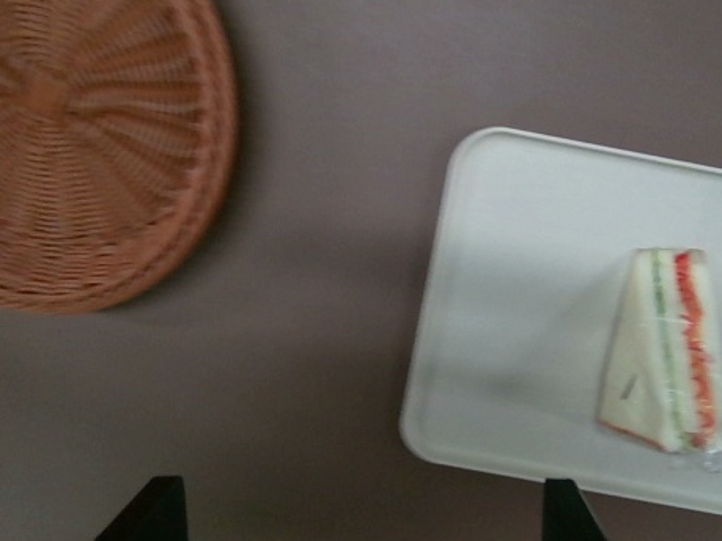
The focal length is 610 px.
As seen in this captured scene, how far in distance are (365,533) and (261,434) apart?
0.412 ft

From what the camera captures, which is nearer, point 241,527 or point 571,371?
point 571,371

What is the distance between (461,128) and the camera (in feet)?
1.406

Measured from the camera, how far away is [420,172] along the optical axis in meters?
0.440

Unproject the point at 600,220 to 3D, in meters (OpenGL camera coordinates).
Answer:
(0.172, 0.036, -0.426)

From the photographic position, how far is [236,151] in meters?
0.454

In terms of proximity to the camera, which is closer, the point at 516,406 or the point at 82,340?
the point at 516,406

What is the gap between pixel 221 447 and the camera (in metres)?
0.519

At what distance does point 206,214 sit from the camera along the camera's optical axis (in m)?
0.410

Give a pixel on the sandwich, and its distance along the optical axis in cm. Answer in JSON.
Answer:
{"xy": [667, 353], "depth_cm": 36.9}

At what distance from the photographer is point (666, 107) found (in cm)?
40.4

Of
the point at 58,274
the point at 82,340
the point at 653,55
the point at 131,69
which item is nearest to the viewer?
the point at 653,55

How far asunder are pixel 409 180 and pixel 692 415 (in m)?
0.242

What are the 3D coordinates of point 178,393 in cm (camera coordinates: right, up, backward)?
(-14.9, -10.2, -51.2)

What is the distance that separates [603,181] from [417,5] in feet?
0.577

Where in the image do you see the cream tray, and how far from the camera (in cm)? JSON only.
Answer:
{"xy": [537, 298], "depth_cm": 44.7}

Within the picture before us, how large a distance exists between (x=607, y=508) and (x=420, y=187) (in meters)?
0.306

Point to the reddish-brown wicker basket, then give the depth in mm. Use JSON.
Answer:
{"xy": [43, 93], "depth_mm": 451}

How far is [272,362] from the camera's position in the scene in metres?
0.492

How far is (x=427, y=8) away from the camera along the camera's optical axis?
1.355 ft
